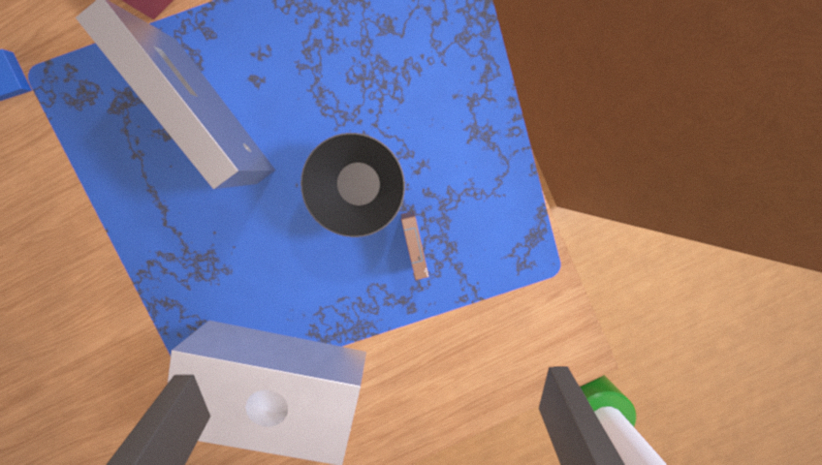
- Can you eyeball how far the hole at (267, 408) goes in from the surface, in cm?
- 2 centimetres
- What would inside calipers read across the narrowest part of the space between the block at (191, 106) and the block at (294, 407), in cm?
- 19 centimetres
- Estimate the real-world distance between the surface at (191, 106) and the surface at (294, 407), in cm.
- 33 centimetres
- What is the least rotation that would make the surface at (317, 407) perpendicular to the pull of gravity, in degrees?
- 0 deg
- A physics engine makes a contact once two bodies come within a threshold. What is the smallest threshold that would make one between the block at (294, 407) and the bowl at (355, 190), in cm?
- 16 centimetres
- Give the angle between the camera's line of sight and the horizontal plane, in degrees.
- 79 deg
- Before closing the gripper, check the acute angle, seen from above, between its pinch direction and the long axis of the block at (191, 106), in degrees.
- 56 deg
